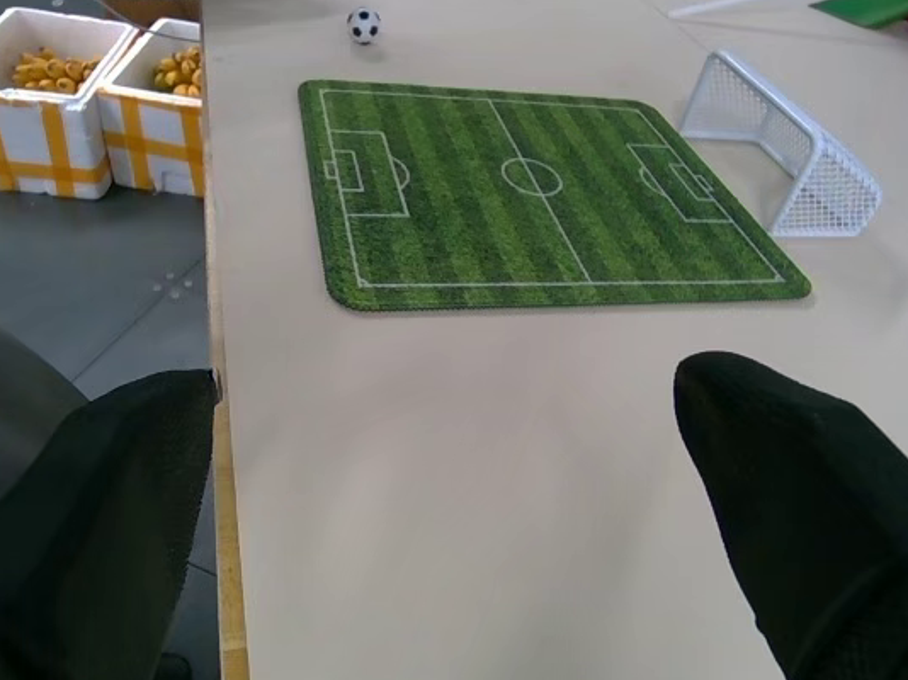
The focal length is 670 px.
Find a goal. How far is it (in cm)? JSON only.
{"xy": [783, 145], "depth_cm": 41.6}
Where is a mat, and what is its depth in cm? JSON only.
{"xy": [536, 196], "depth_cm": 34.0}
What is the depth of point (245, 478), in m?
0.203
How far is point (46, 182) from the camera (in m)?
1.394
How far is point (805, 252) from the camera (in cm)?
34.6
